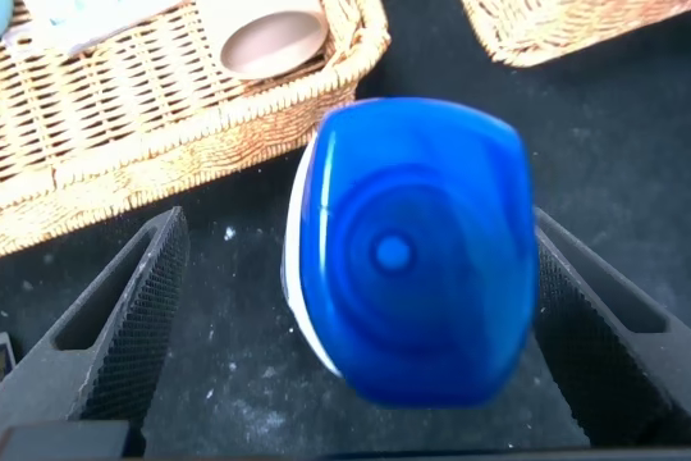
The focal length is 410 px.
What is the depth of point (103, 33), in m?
0.207
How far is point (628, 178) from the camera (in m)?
0.234
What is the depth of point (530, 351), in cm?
21.1
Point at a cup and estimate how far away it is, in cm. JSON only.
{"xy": [268, 33], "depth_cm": 18.1}
